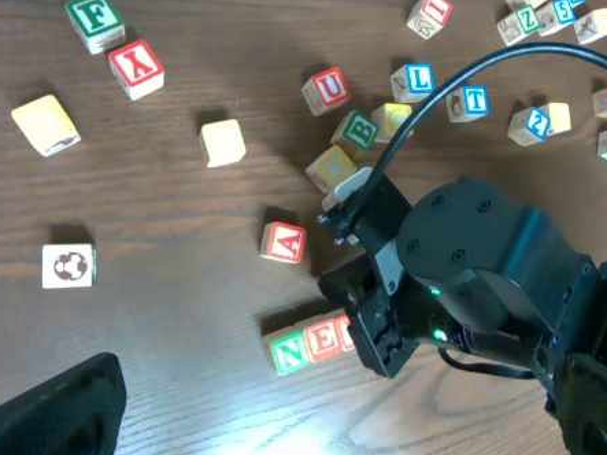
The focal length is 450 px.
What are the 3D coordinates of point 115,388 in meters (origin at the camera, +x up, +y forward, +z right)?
(-0.036, 0.101, -0.041)

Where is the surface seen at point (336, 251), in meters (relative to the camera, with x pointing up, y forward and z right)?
(-0.023, 0.425, 0.032)

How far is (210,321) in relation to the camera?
0.386 meters

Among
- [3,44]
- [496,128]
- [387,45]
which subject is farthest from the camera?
[496,128]

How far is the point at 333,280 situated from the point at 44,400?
296 millimetres

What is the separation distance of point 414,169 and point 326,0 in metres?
0.191

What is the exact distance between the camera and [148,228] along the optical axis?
1.234ft

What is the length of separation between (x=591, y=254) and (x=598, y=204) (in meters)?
0.065

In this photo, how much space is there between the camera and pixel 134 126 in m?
0.378

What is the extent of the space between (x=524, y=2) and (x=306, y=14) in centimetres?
26.4

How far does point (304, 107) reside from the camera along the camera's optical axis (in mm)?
425

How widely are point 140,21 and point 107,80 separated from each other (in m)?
0.060

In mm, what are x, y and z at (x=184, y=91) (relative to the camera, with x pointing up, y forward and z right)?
(118, 392, -102)

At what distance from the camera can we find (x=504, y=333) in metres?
0.213

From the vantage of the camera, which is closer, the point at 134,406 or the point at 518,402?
the point at 134,406

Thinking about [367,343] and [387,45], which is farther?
[387,45]

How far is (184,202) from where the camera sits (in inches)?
15.21

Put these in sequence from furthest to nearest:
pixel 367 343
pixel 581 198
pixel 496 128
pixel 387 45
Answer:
pixel 581 198 > pixel 496 128 > pixel 387 45 > pixel 367 343

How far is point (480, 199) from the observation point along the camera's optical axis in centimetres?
20.7

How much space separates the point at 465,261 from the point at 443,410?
0.318 meters

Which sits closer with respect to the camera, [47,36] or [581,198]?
[47,36]

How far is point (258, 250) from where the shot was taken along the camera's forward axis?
1.321ft

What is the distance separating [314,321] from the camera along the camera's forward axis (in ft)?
1.286
